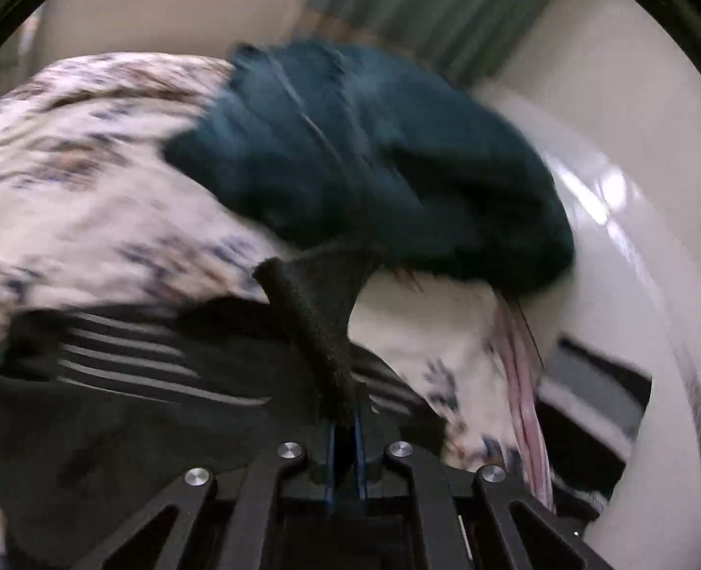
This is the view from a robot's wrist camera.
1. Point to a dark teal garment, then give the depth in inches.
(362, 165), 14 inches
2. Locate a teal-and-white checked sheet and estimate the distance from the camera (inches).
This photo doesn't show any teal-and-white checked sheet.
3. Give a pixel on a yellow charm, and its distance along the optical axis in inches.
This image doesn't seem to have a yellow charm in it.
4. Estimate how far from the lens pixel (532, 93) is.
33 inches
